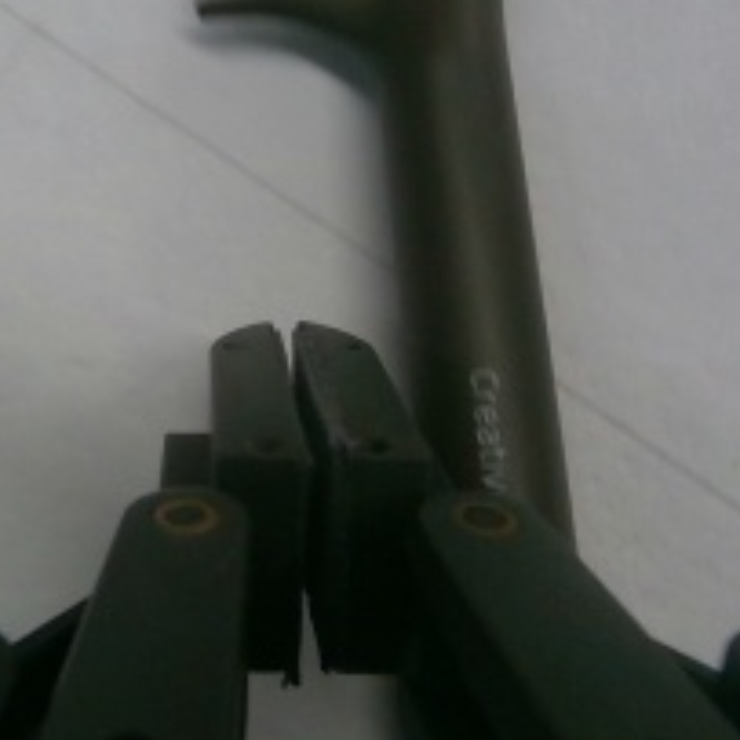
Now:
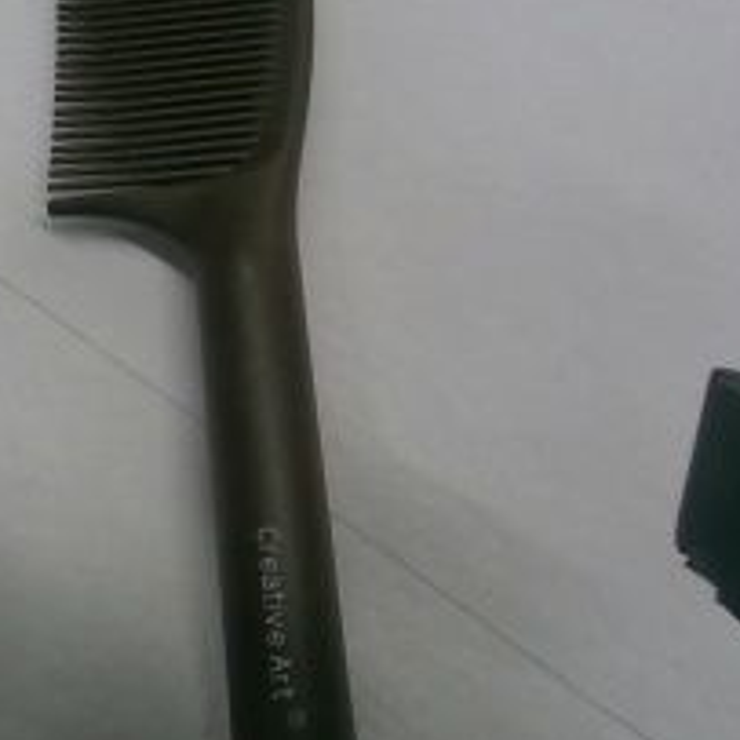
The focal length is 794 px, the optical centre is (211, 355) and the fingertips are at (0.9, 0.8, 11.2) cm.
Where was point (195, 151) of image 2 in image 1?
out of view
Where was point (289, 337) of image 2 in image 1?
[497, 151]
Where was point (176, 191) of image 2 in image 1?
out of view
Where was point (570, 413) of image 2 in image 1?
out of view
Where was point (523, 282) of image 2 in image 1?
out of view
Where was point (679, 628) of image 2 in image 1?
out of view
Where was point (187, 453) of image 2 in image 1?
[365, 300]
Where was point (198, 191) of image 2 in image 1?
out of view
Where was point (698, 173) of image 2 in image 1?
out of view
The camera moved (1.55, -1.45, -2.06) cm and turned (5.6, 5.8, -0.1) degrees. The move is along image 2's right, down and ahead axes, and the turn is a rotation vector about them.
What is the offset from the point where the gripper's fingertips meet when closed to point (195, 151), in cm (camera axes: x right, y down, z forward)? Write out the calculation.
Match in image 1: out of view, so can't triangulate
Estimated depth ~ 14.9 cm
Right of the camera = (x - centre x) * depth / focal length = (195 - 211) * 14.9 / 794 = -0.3 cm
Down from the camera = (y - centre y) * depth / focal length = (151 - 355) * 14.9 / 794 = -3.8 cm
Offset = (right, down, depth) - fingertips = (-0.3, -3.8, 14.9) - (0.9, 0.8, 11.2) = (-1.2, -4.6, 3.7) cm
Is that point where the fingertips would close? no
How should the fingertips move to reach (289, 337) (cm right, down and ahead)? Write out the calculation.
Match in image 1: (497, 151)
Lens distortion: small
Corrected for the turn = (497, 151) rotated by (-5.6, -5.8, 0.1) degrees = (405, 237)
Parallax in x = 405 - 289 = 116 px
Pixels from centre = 405 - 211 = 194 px
Depth = (focal length * move right - pixels from centre * move ahead) / parallax = (794 * 1.55 - 194 * (-2.06)) / 116 = (1230.7 - (-399.64)) / 116 = 1630.34 / 116 = 14.1 cm
Right of the camera = (x - centre x) * depth / focal length = (289 - 211) * 14.1 / 794 = 1.4 cm
Down from the camera = (y - centre y) * depth / focal length = (337 - 355) * 14.1 / 794 = -0.3 cm
Offset = (right, down, depth) - fingertips = (1.4, -0.3, 14.1) - (0.9, 0.8, 11.2) = (0.5, -1.1, 2.9) cm
Is that point where the fingertips would close? no
